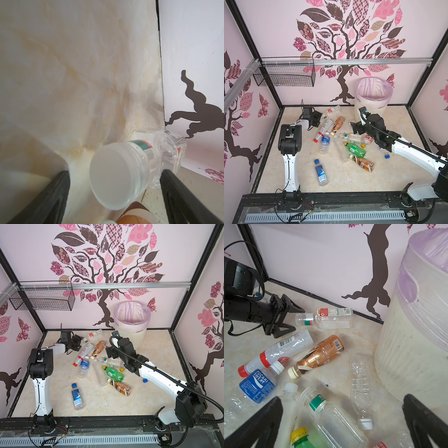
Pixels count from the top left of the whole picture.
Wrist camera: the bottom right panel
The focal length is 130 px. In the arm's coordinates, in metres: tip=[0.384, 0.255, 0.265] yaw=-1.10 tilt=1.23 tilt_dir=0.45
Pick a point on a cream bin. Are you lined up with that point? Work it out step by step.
Cream bin: at (440, 350)
Going straight down, the gripper lands at: (336, 437)
Error right in the picture ~ 0.133 m
Error up in the picture ~ 0.067 m
Picture right, in the arm's axes = (cos(yaw), sin(yaw)) = (cos(-1.10), sin(-1.10)) = (0.454, -0.891)
Picture up, in the arm's axes = (-sin(yaw), cos(yaw)) = (0.891, 0.454)
Move = error right * picture right + error up * picture up = 0.133 * (0.454, -0.891) + 0.067 * (0.891, 0.454) = (0.120, -0.088) m
New position = tip + move = (0.384, 0.255) + (0.120, -0.088) = (0.504, 0.167) m
Distance to move = sqrt(0.120**2 + (-0.088)**2) = 0.149 m
Lined up (within 0.02 m)? 0.149 >= 0.02, so no
